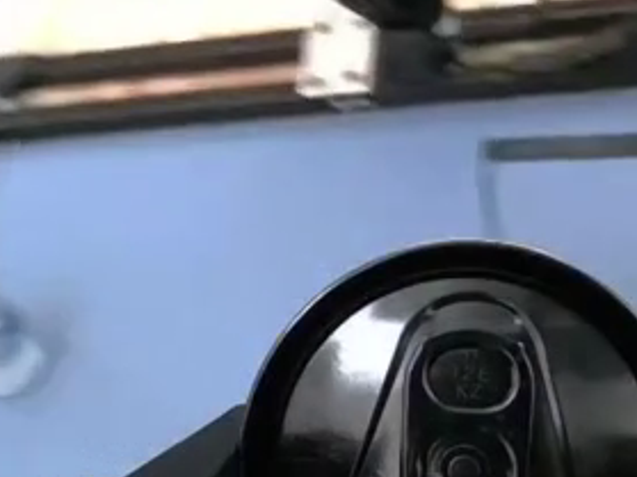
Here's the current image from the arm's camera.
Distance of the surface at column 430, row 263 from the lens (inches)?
3.7 in.
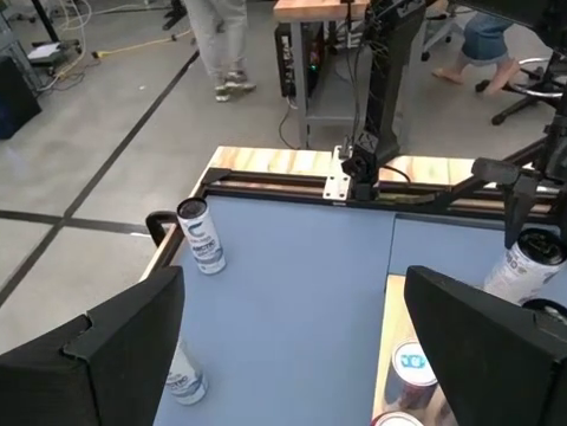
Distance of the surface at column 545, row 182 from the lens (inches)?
17.5 in.
